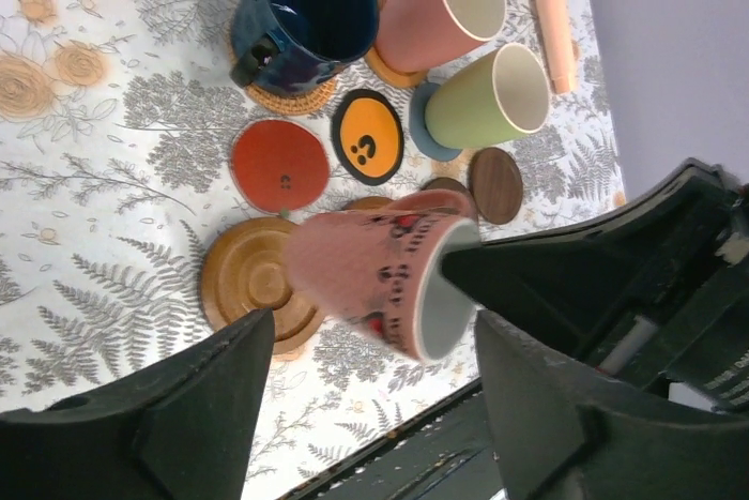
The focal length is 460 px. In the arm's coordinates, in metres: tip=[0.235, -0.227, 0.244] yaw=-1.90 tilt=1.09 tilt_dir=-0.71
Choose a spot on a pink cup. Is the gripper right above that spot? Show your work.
Pink cup: at (362, 256)
Going straight down, the gripper lands at: (189, 310)
Error right in the image ~ 0.025 m
Error up in the image ~ 0.026 m
Image right, in the arm's axes = (cos(yaw), sin(yaw)) = (cos(-1.90), sin(-1.90)) = (-0.323, -0.946)
Image up, in the arm's axes = (-sin(yaw), cos(yaw)) = (0.946, -0.323)
Move = error right * image right + error up * image up = 0.025 * (-0.323, -0.946) + 0.026 * (0.946, -0.323) = (0.017, -0.032) m
Goal = tip + move = (0.235, -0.227) + (0.017, -0.032) = (0.252, -0.259) m
Length of the move = sqrt(0.017**2 + (-0.032)**2) = 0.036 m
Lined up (within 0.02 m)? 0.036 >= 0.02, so no
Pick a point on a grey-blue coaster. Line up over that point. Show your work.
Grey-blue coaster: at (431, 149)
Going straight down, the gripper lands at: (189, 310)
Error right in the image ~ 0.233 m
Error up in the image ~ 0.167 m
Image right, in the arm's axes = (cos(yaw), sin(yaw)) = (cos(-1.90), sin(-1.90)) = (-0.323, -0.946)
Image up, in the arm's axes = (-sin(yaw), cos(yaw)) = (0.946, -0.323)
Move = error right * image right + error up * image up = 0.233 * (-0.323, -0.946) + 0.167 * (0.946, -0.323) = (0.083, -0.274) m
Goal = tip + move = (0.235, -0.227) + (0.083, -0.274) = (0.318, -0.501) m
Length of the move = sqrt(0.083**2 + (-0.274)**2) = 0.286 m
Lined up to begin with (within 0.02 m)? 0.286 >= 0.02, so no
